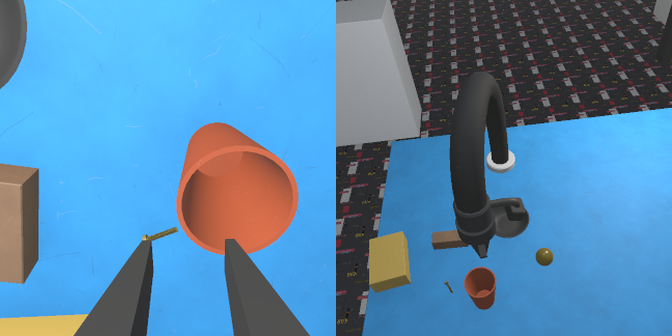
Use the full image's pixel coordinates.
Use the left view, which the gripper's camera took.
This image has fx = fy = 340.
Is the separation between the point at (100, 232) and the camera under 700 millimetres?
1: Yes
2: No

1: Yes

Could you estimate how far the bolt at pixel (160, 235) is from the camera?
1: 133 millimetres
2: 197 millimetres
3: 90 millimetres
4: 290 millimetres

4: 290 millimetres

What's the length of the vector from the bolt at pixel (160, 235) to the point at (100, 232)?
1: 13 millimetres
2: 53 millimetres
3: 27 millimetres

2: 53 millimetres

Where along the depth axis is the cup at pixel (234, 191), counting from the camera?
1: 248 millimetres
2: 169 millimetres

1: 248 millimetres

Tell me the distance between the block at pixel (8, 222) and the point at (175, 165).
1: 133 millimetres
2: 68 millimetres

1: 133 millimetres

